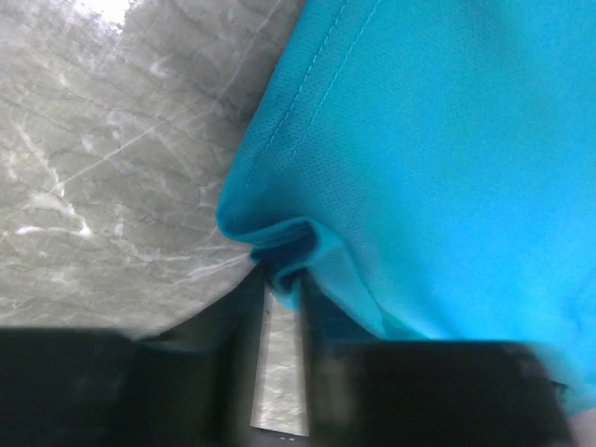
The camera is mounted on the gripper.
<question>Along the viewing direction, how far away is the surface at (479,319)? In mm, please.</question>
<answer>The surface at (479,319) sits about 228 millimetres away.</answer>
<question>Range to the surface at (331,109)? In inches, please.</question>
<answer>The camera is 4.6 inches from the surface at (331,109).</answer>
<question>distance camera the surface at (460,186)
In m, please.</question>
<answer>It's 0.151 metres away.</answer>
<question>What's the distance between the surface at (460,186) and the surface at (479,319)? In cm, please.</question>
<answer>The distance is about 11.8 centimetres.</answer>
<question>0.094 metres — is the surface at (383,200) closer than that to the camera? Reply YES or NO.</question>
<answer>NO</answer>
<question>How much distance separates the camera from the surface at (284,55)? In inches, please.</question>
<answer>Somewhere near 4.1 inches.</answer>
